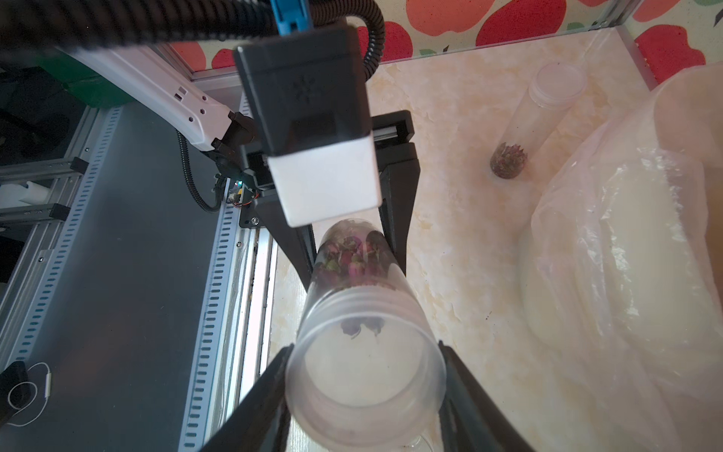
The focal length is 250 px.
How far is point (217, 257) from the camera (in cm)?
48.0
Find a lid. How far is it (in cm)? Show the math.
Pixel: (558, 83)
Endpoints: (553, 107), (562, 62)
Apparent size = sqrt((562 - 553)^2 + (107 - 62)^2) = 46 px
Actual size ≈ 5.3 cm
Distance from the camera = focal length * actual size / apparent size = 250 * 5.3 / 46 = 28.8 cm
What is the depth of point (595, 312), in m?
0.17
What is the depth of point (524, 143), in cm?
37.1
